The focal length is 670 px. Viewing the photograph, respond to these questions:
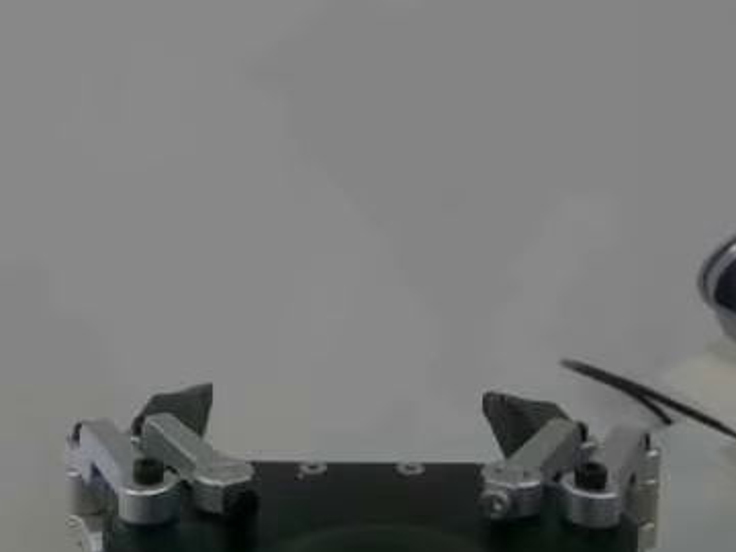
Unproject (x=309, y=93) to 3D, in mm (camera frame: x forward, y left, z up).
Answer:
(605, 54, 167)

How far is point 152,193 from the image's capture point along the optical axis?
60.1 centimetres

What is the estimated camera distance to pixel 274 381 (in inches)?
25.31

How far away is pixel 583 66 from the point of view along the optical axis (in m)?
0.63

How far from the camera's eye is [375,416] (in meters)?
0.66

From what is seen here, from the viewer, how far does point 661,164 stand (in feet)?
2.16

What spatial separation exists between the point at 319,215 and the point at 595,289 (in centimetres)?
27.7

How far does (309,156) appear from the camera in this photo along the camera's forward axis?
614 millimetres

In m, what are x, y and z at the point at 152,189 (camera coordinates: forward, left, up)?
(0.600, 0.198, 0.080)

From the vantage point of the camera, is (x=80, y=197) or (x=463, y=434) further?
(x=463, y=434)

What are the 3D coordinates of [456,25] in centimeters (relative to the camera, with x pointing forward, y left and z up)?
(61.3, -8.1, 23.0)

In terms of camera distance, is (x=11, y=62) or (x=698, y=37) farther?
(x=698, y=37)

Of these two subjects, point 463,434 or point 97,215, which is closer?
point 97,215

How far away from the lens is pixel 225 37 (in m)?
0.59

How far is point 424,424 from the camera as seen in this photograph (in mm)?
670

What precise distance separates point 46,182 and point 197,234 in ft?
0.48

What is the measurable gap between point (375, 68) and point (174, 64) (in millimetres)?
182

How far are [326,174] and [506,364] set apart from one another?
25.4 cm

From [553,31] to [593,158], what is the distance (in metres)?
0.12

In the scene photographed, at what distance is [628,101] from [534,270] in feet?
0.59

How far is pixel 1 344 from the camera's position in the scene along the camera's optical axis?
604mm
